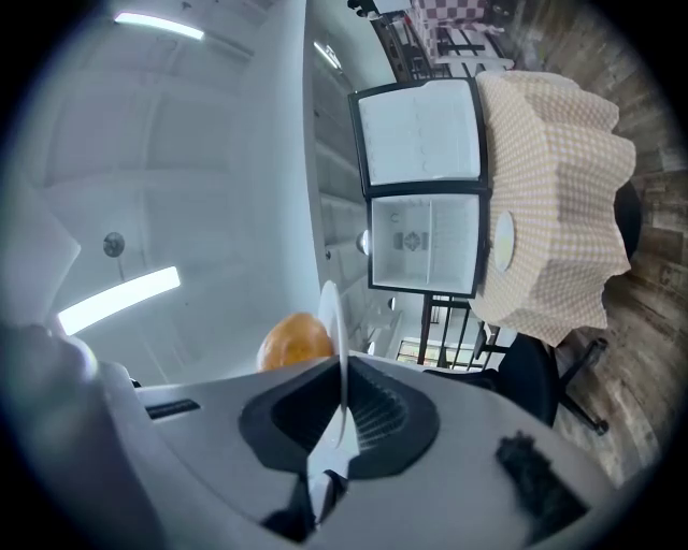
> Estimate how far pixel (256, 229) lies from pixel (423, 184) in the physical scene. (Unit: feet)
7.7 ft.
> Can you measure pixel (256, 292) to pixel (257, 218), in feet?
4.1 ft.
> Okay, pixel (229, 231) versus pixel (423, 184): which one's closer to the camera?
Pixel (423, 184).
